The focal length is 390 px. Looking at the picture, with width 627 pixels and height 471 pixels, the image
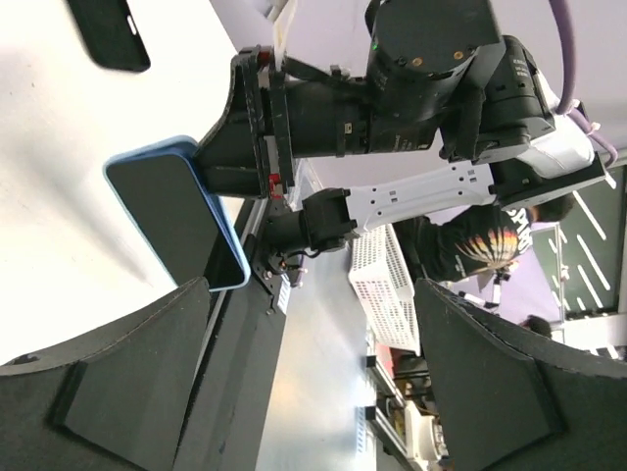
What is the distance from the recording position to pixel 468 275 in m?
2.069

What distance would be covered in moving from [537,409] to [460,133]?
0.251 meters

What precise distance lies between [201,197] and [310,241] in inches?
11.48

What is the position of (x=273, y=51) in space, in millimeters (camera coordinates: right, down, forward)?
(-28, -127, 256)

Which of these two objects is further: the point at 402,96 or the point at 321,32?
the point at 321,32

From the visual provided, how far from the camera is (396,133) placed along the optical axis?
0.280 metres

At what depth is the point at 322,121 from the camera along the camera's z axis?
268 millimetres

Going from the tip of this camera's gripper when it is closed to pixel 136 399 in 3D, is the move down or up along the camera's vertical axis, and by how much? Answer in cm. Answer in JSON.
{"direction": "down", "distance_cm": 1.9}

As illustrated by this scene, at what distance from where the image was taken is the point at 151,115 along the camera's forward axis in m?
0.434

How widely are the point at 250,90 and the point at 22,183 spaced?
0.189 meters

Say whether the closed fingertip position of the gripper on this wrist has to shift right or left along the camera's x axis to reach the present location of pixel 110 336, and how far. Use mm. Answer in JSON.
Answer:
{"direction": "left", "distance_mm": 46}

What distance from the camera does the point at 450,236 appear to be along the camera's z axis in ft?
6.616

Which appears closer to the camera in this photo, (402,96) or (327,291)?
(402,96)

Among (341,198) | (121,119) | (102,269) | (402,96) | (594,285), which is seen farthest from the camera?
(594,285)

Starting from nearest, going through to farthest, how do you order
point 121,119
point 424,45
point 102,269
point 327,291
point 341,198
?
point 424,45 → point 102,269 → point 121,119 → point 341,198 → point 327,291

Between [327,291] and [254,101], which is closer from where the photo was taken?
[254,101]

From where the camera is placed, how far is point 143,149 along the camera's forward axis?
28.6 cm

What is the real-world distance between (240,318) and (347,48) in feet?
1.714

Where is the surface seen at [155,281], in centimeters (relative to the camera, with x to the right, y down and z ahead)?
(-16.1, 3.9, 38.5)

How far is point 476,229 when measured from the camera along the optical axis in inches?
77.26

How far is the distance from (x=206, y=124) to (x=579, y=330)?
16.021 ft

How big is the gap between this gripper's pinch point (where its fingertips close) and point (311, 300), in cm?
57.6

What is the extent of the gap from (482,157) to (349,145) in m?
0.110

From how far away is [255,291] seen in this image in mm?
545

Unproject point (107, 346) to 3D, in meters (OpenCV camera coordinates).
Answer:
(-0.045, 0.023, 0.082)

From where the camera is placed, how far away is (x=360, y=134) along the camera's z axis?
0.909 ft

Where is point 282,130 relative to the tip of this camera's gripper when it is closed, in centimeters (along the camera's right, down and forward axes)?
(-2.1, -9.3, 11.2)
